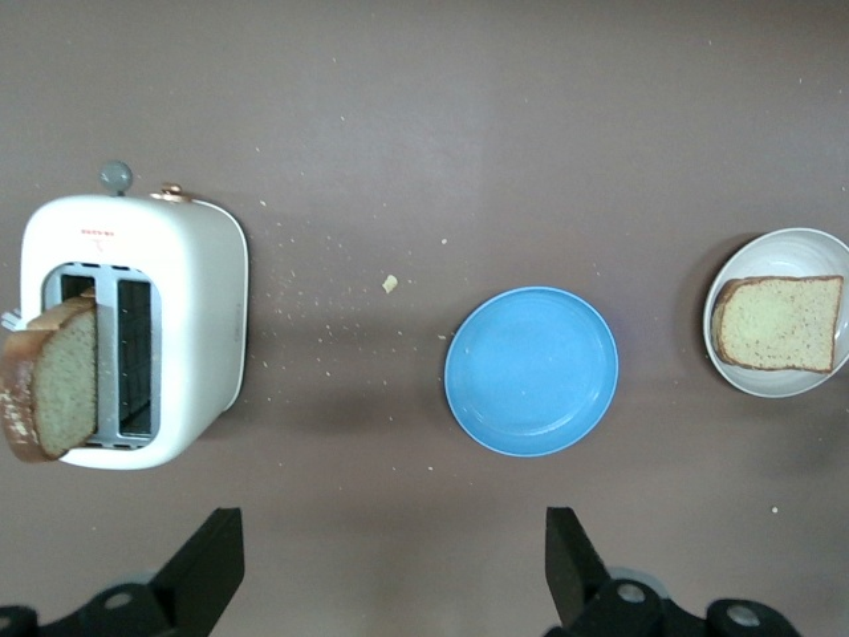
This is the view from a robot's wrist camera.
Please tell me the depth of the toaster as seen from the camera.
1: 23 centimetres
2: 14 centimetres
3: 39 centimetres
3

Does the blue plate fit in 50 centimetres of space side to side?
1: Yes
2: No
1

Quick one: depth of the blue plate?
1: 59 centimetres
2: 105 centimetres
1

